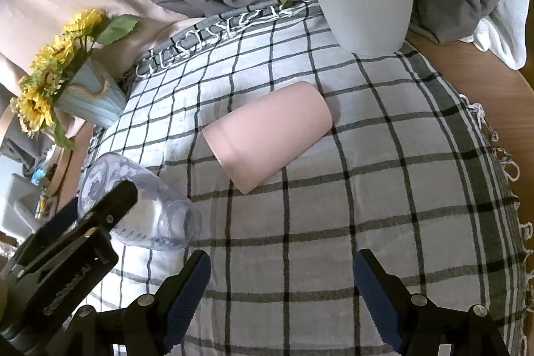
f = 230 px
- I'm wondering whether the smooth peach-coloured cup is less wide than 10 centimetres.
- Yes
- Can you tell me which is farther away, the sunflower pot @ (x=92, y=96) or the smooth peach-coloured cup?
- The sunflower pot
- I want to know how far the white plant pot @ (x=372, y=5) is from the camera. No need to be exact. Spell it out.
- Nineteen centimetres
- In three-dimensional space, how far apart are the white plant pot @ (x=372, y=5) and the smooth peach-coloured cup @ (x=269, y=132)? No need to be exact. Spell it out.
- Twenty centimetres
